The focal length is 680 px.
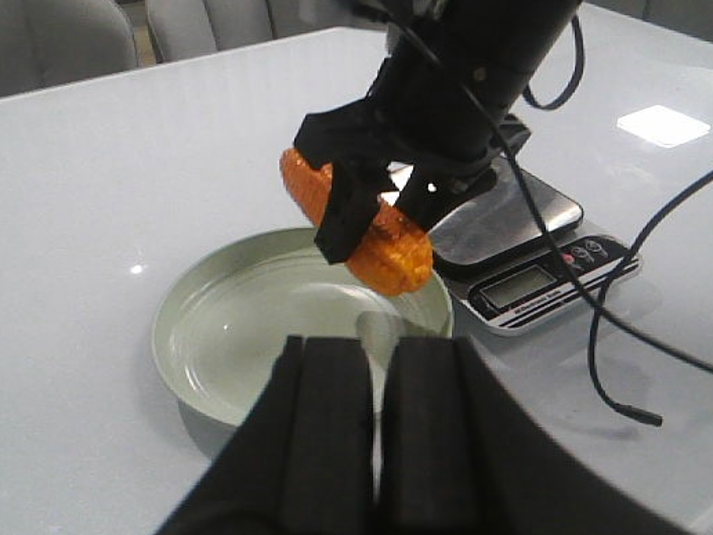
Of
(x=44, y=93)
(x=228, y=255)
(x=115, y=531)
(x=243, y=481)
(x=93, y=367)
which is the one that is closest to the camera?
(x=243, y=481)

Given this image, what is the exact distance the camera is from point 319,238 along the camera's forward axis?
361mm

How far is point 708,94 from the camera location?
30.68 inches

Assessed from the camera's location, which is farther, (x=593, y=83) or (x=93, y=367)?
(x=593, y=83)

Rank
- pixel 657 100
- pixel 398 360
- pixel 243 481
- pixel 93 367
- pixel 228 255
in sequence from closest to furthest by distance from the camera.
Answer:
1. pixel 243 481
2. pixel 398 360
3. pixel 93 367
4. pixel 228 255
5. pixel 657 100

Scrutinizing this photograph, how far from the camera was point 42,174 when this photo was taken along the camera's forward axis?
26.35 inches

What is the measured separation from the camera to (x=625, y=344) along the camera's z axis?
1.528 feet

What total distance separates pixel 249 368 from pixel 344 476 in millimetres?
370

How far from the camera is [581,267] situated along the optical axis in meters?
0.49

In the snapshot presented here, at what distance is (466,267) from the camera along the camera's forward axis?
0.48m

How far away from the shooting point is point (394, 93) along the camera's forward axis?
1.042 ft

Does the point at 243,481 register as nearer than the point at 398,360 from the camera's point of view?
Yes

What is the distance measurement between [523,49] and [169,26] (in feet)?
2.97

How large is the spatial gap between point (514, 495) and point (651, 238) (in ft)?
1.79

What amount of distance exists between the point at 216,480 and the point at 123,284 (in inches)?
18.95

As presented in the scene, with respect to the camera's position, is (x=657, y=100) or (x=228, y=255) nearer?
(x=228, y=255)

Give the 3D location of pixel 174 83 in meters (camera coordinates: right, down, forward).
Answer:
(-0.225, -0.228, 0.838)

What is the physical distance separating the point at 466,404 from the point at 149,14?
3.582ft

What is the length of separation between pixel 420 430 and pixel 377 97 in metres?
0.26

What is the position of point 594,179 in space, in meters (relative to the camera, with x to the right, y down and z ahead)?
(0.228, -0.085, 0.639)

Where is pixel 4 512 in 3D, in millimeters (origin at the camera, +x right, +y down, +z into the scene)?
(-189, 131, 382)

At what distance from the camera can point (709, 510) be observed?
36.8cm

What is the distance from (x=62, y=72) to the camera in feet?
3.42
